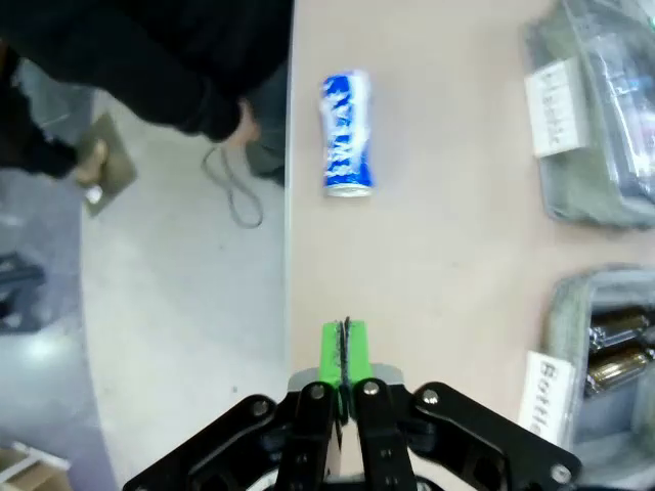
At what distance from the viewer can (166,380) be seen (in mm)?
1334

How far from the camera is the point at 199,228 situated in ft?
4.390

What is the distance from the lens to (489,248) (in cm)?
40.3

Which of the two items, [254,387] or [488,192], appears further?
[254,387]

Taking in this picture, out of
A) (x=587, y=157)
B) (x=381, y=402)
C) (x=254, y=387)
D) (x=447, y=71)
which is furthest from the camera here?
(x=254, y=387)

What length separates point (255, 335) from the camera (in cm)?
131.8

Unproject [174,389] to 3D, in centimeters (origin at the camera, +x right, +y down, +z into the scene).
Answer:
(-61.4, 55.2, 133.1)

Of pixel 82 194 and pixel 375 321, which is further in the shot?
pixel 82 194

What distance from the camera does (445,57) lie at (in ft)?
1.315

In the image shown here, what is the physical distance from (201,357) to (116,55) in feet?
3.952

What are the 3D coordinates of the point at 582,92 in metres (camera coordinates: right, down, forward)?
(0.272, -0.170, 0.304)

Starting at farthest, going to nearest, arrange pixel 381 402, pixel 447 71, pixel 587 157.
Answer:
pixel 447 71 → pixel 587 157 → pixel 381 402

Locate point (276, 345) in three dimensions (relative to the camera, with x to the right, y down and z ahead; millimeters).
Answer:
(-186, 341, 1314)

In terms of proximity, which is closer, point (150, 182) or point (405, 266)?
point (405, 266)

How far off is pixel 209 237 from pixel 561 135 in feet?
3.988

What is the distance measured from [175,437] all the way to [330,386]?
1.560 m

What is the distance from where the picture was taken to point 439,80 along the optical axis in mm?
402

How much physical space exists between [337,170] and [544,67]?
11.83 inches

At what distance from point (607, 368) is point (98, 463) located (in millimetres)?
1976

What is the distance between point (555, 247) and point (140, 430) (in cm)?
163.8

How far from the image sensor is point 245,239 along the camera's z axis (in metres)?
1.327

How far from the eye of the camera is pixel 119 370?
1.350m

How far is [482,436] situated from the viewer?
8.4 cm
